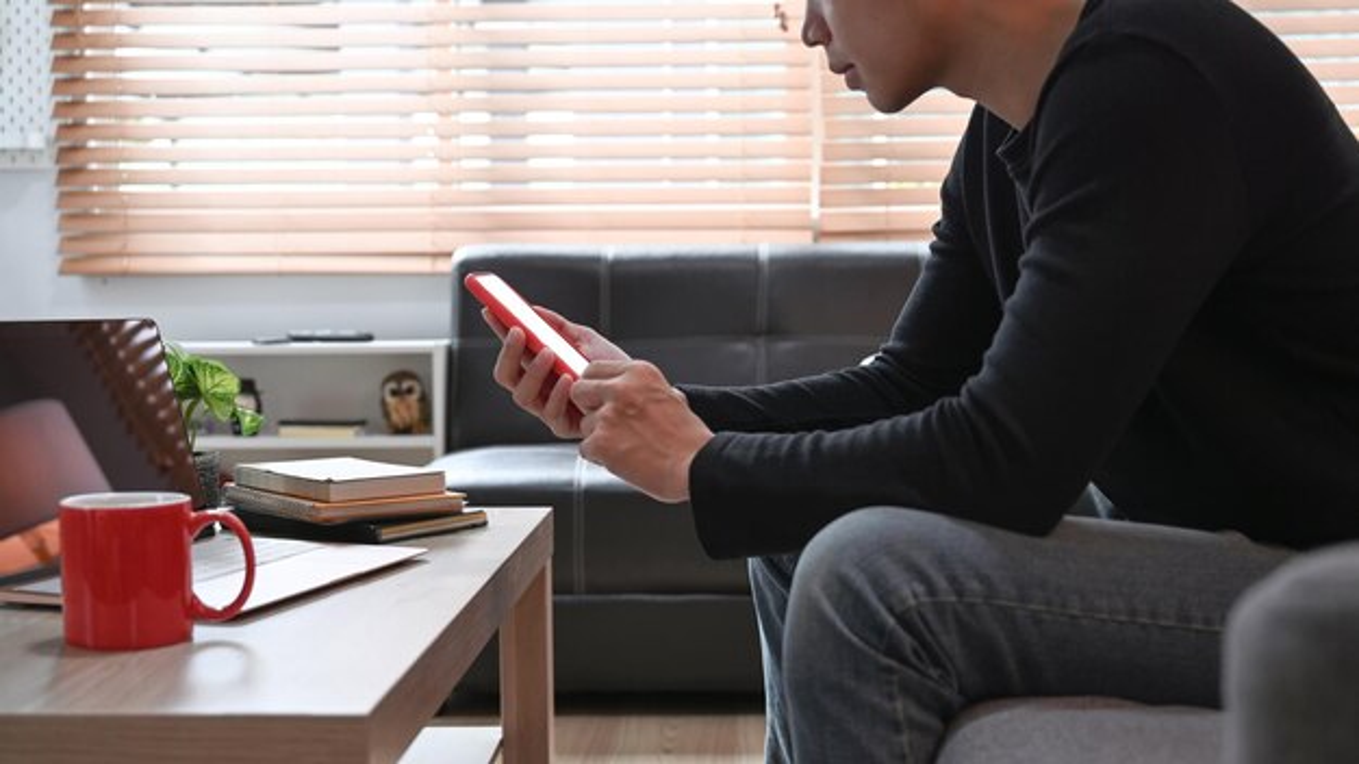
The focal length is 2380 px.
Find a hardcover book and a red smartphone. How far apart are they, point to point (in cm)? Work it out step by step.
Hardcover book: at (361, 526), depth: about 196.2 cm
Red smartphone: at (526, 322), depth: about 188.3 cm
Difference in the image plane: about 21.8 cm
Depth difference = 196.2 - 188.3 = 7.9 cm
Straight-line distance = sqrt(difference in the image plane^2 + depth difference^2) = sqrt(21.8^2 + 7.9^2) = 23.2 cm
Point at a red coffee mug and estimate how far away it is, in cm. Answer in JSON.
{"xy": [135, 569], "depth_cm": 156.5}
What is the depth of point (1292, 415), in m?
1.608
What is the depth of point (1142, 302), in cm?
152.9
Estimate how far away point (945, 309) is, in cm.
199.5
